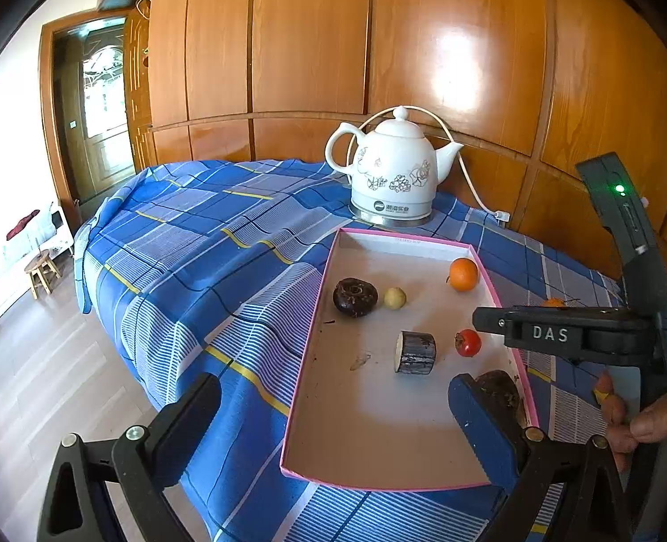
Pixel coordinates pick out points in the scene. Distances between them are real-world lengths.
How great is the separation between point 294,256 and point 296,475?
28.0 cm

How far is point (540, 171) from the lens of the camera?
1.367 ft

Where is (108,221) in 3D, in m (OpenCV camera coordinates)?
(-0.557, -0.139, 0.500)

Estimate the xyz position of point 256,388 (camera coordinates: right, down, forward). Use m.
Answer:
(-0.061, 0.091, 0.194)

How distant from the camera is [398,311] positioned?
28.0cm

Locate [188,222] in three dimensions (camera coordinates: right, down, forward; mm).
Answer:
(-272, -96, 460)

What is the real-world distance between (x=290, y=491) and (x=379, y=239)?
309 mm

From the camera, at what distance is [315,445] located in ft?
0.543

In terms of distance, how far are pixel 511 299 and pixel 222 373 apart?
354mm

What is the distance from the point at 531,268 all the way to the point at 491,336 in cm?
22.8

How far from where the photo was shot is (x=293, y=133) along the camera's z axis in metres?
0.695

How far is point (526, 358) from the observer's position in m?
0.230

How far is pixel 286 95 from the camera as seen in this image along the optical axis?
2.073ft

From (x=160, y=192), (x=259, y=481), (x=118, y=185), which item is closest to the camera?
(x=259, y=481)

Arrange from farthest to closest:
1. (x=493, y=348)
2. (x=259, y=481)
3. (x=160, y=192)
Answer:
1. (x=160, y=192)
2. (x=493, y=348)
3. (x=259, y=481)

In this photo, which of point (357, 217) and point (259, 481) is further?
point (357, 217)

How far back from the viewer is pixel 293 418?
0.163 metres

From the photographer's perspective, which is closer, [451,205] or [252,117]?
[451,205]

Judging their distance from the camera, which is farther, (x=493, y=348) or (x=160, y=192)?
(x=160, y=192)

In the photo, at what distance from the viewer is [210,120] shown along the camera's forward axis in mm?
812

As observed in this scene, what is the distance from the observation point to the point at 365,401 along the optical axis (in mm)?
196

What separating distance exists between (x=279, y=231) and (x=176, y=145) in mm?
995

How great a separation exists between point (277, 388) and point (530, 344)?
18.5cm
